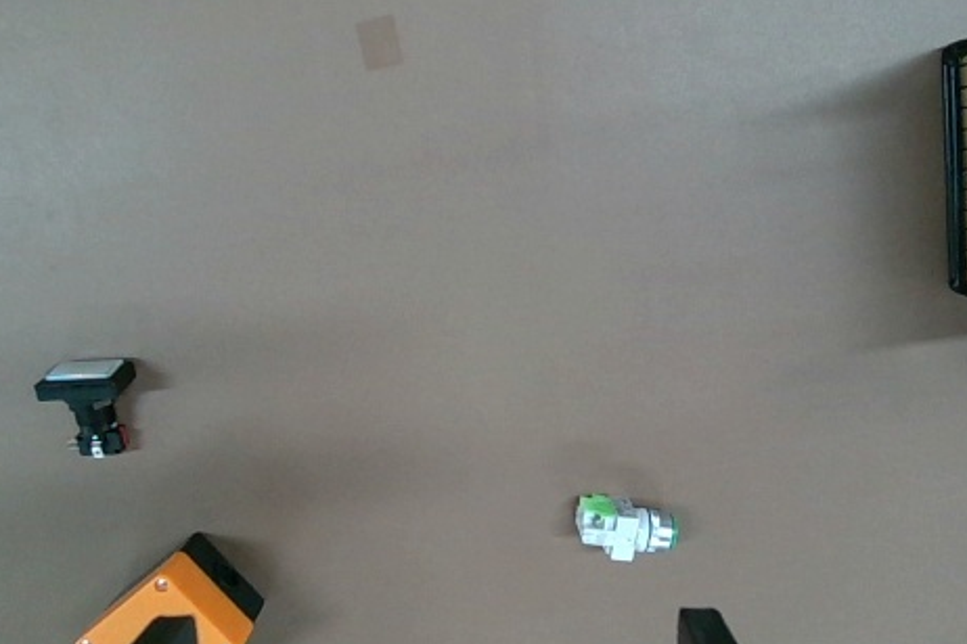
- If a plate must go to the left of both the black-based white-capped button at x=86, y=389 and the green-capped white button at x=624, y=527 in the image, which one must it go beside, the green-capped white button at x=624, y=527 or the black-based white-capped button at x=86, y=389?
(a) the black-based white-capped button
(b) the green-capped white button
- a
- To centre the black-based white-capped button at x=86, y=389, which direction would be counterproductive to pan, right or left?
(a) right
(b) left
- a
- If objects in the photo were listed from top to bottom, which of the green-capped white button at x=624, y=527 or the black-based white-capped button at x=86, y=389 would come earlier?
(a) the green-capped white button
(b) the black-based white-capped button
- b
